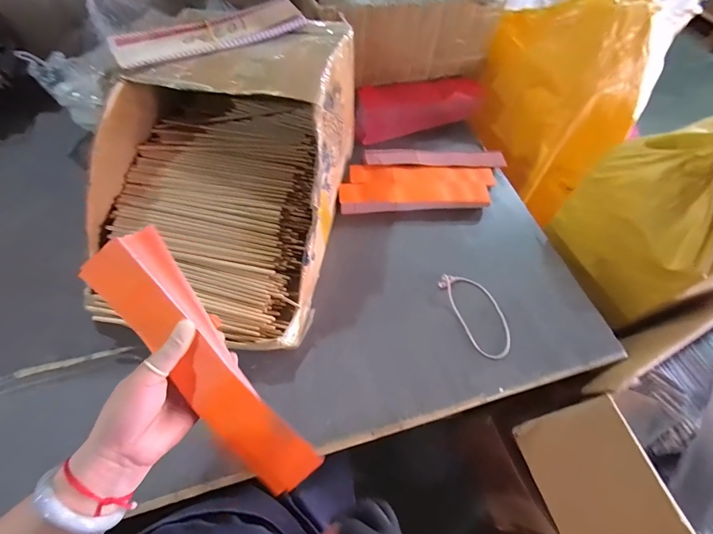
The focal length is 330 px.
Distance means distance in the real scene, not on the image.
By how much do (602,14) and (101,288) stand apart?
3.102 ft

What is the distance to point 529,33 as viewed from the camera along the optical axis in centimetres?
72.2

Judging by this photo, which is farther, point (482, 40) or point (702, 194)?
point (482, 40)

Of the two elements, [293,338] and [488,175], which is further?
[488,175]

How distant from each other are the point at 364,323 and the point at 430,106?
51.6cm

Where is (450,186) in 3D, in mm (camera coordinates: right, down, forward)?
(177, -152, 623)

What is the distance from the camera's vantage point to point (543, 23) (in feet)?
2.31

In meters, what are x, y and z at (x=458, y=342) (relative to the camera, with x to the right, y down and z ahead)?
(0.155, 0.116, 0.506)

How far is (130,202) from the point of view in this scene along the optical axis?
1.605 ft

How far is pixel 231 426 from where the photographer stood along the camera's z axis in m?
0.31

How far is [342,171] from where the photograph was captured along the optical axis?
62.2 cm

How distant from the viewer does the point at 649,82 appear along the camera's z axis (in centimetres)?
76.9

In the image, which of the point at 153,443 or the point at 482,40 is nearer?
the point at 153,443

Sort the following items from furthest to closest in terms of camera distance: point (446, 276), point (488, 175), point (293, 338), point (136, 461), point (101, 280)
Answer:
point (488, 175) > point (446, 276) > point (293, 338) > point (101, 280) > point (136, 461)

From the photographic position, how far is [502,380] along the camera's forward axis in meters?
0.48

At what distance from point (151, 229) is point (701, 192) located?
73.4 centimetres

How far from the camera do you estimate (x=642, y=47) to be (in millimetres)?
683

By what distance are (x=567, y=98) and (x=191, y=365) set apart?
889mm

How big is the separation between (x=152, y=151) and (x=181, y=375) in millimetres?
384

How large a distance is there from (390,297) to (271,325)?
0.19 m

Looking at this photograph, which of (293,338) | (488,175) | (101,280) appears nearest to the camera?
(101,280)

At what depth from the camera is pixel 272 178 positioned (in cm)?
52.1

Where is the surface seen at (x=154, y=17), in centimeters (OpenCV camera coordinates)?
(-41.9, -51.7, 68.7)
